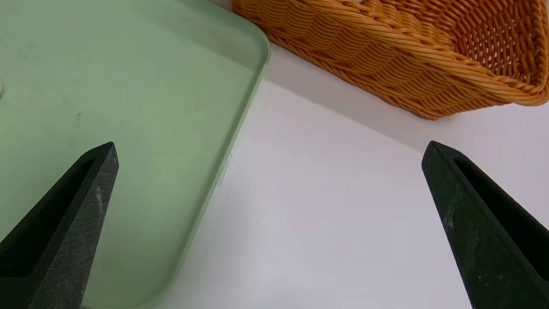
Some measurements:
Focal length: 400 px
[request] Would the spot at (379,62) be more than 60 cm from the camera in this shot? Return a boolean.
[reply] False
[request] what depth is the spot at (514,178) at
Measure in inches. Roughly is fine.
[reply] The camera is 16 in from the spot at (514,178).
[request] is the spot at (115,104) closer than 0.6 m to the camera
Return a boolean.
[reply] True
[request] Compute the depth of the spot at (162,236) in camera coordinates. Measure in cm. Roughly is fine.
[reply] Estimated at 25 cm.
